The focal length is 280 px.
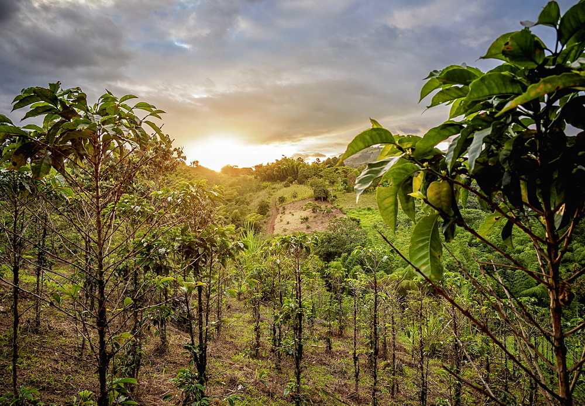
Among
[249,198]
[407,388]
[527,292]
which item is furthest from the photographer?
[249,198]

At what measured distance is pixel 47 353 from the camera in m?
4.26

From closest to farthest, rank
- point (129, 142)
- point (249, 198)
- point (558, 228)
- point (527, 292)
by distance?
point (558, 228) → point (129, 142) → point (527, 292) → point (249, 198)

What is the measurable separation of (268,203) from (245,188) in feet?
20.0

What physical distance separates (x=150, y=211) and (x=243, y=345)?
142 inches

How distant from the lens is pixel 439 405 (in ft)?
11.8

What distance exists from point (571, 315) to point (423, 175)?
718 centimetres

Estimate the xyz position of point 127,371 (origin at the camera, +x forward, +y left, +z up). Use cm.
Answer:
(334, 195, -199)

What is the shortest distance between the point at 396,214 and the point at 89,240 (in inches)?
66.3

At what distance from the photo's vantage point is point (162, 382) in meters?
3.93

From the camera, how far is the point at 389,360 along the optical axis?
209 inches

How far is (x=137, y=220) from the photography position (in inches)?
150

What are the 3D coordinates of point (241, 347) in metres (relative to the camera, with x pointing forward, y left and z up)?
(5.55, 1.01, -2.84)

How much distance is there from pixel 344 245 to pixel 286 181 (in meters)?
16.9

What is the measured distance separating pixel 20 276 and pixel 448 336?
28.0ft

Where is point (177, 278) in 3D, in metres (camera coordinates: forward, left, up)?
(2.21, 0.90, -0.59)

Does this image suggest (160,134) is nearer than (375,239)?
Yes

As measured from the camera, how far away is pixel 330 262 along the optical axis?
844cm

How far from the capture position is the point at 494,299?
3875 mm

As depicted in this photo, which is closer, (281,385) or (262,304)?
(281,385)

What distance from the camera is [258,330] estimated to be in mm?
5371

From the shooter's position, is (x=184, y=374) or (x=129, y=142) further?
(x=184, y=374)

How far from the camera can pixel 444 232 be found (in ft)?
2.55
